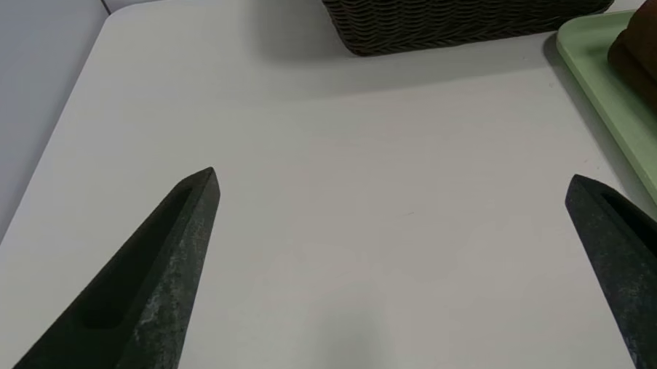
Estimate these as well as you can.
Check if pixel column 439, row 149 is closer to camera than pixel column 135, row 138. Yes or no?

yes

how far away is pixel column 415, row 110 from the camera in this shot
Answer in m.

about 0.358 m

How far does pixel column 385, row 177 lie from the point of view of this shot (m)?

about 0.320 m

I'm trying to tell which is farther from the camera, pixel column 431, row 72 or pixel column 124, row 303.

pixel column 431, row 72

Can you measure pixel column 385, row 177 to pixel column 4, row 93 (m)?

about 0.293 m

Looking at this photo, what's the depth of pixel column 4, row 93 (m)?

about 0.363 m

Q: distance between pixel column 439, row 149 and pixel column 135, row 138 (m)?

about 0.240 m

